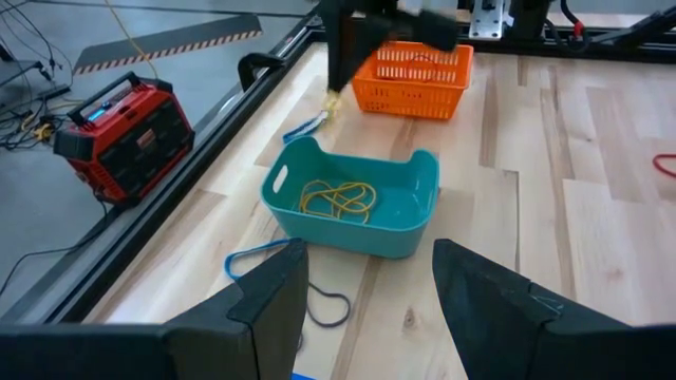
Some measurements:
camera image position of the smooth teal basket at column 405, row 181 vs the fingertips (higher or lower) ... Higher.
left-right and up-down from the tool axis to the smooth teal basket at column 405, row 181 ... 6 cm to the right; 5 cm down.
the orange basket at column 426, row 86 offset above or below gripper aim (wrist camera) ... 4 cm up.
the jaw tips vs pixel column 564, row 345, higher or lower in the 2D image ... Higher.
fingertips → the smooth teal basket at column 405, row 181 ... 25 cm.
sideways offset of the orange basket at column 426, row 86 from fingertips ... 9 cm to the right.
